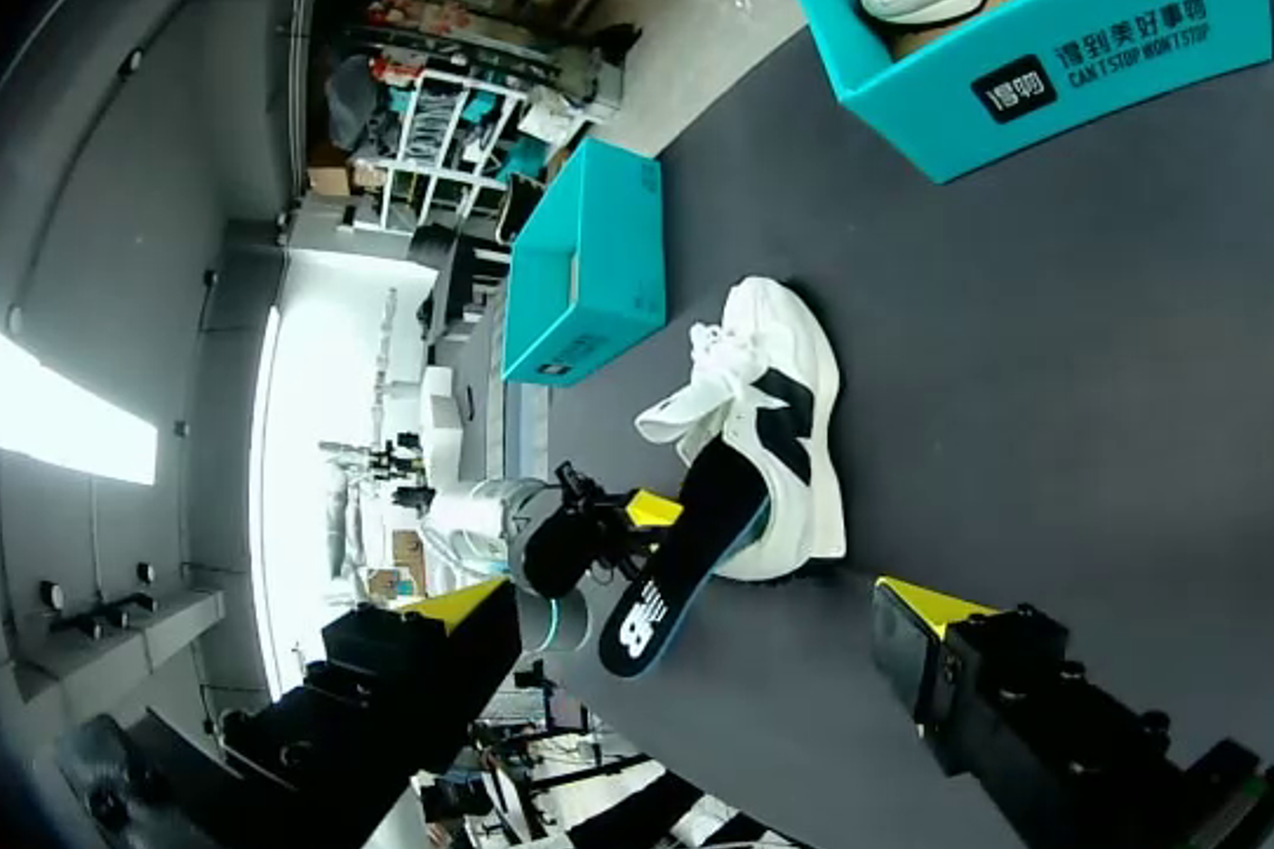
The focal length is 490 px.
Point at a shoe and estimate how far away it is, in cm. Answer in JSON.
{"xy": [762, 391], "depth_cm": 42.1}
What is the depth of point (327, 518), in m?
1.339
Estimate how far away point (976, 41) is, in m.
0.201
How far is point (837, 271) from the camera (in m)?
0.449
